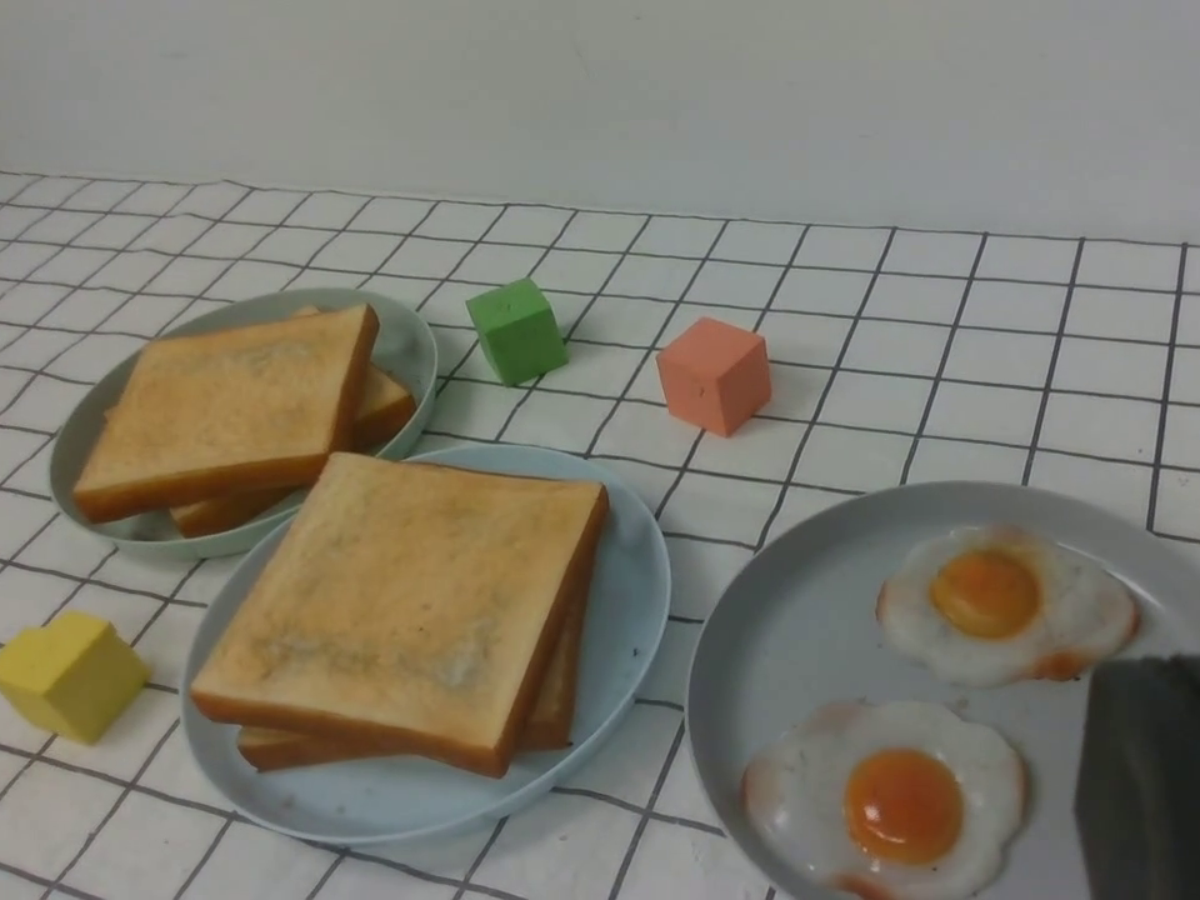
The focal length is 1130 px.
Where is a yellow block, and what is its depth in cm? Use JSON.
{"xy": [69, 673], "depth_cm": 42.8}
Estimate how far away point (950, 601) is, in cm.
41.1
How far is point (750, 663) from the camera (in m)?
0.414
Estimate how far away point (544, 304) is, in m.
0.553
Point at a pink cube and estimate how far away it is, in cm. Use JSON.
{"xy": [714, 366], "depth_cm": 49.6}
